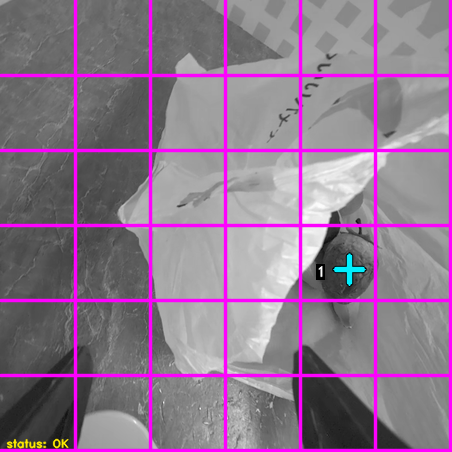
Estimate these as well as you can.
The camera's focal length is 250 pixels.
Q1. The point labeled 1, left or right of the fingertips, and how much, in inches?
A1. right 6.7 inches

